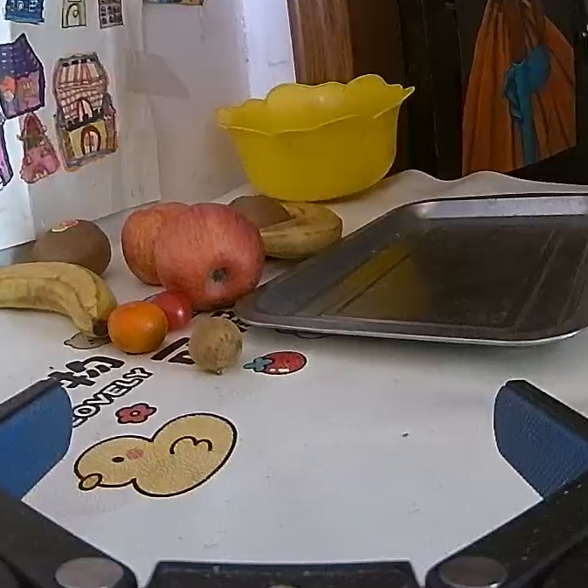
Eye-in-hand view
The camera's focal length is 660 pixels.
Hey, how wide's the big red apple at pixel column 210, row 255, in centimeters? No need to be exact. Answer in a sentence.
A gripper closing on the big red apple at pixel column 210, row 255 needs an opening of about 7 cm.
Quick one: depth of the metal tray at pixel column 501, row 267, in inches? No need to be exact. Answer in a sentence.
The metal tray at pixel column 501, row 267 has a depth from the camera of 17 in.
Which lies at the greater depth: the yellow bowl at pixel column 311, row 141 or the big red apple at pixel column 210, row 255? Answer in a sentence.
Of the yellow bowl at pixel column 311, row 141 and the big red apple at pixel column 210, row 255, the one farther from the camera is the yellow bowl.
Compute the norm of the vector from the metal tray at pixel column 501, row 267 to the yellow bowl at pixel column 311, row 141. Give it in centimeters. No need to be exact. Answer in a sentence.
A straight line from the metal tray at pixel column 501, row 267 to the yellow bowl at pixel column 311, row 141 would be 26 cm long.
